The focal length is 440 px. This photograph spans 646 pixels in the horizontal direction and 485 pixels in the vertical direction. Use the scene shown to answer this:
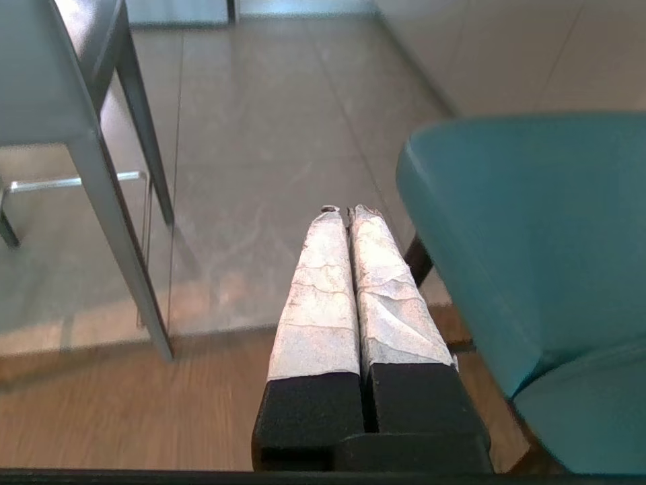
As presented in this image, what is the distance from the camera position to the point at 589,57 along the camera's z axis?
38.88 inches

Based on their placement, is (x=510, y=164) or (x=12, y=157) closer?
(x=510, y=164)

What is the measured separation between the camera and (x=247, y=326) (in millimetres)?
1007

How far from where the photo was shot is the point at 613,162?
43.6 cm

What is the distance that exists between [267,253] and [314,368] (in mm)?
1097

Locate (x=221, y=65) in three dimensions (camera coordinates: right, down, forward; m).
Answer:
(-0.445, -0.769, 1.887)

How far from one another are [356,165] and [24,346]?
1.065 m

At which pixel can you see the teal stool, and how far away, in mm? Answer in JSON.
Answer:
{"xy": [581, 236], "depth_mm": 367}

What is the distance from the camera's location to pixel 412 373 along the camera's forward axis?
8.1 cm

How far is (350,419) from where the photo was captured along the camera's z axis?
73mm

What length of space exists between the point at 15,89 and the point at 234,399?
2.175 feet

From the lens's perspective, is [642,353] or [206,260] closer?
[642,353]

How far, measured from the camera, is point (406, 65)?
202.3 cm

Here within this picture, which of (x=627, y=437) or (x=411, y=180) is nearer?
(x=627, y=437)

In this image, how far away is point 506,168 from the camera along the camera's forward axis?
0.426 metres

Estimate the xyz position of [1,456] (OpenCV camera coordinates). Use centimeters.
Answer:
(-59.3, 39.4, 76.5)

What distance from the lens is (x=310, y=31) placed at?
2.206 m

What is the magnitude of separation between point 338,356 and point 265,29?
2375 millimetres
